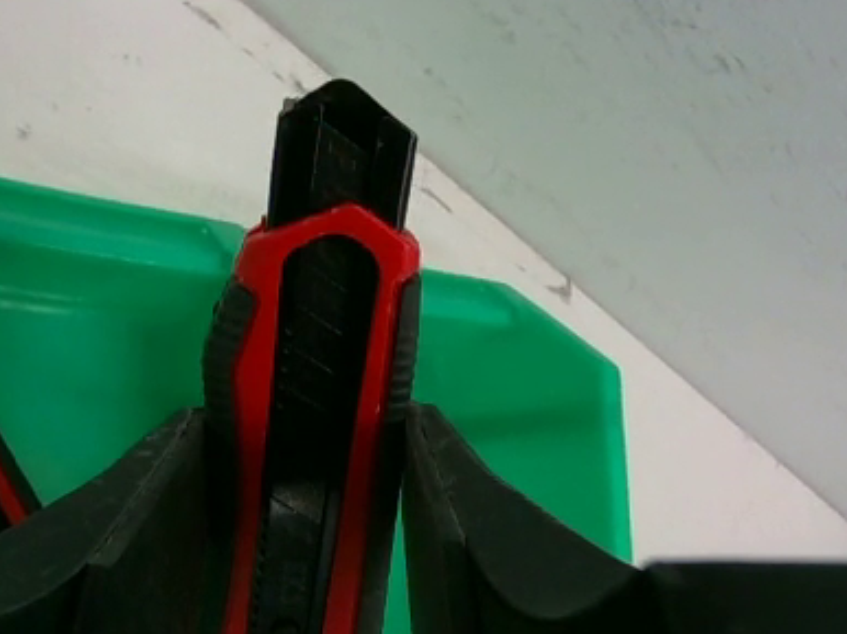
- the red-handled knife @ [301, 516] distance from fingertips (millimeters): 22
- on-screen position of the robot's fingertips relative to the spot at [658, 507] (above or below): above
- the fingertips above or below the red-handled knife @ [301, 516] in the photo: above
